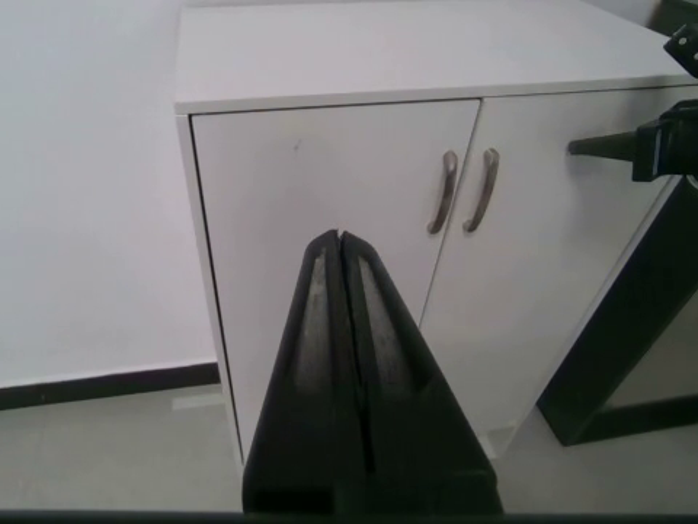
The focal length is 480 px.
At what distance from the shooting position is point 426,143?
444 millimetres

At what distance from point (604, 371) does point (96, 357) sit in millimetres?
980

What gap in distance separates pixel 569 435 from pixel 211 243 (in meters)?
0.913

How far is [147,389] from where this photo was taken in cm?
101.7

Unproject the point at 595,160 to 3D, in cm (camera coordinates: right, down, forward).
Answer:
(25.2, -10.4, 52.1)

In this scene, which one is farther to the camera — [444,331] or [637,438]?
[637,438]

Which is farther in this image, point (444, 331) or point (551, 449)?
point (551, 449)

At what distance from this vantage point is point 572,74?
0.456 meters

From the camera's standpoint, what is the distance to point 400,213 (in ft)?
1.613

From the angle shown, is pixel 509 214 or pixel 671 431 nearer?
pixel 509 214

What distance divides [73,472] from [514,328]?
86.8 centimetres

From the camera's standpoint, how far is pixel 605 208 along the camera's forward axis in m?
0.578

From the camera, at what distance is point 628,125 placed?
1.644 feet

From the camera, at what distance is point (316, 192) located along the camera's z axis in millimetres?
443

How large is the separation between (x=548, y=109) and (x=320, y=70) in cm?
21.4

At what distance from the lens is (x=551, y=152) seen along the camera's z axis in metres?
0.496

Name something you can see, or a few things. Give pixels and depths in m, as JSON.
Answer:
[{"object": "handles", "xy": [487, 189], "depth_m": 0.493}]

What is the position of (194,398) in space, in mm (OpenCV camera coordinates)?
(-345, 302, 1031)
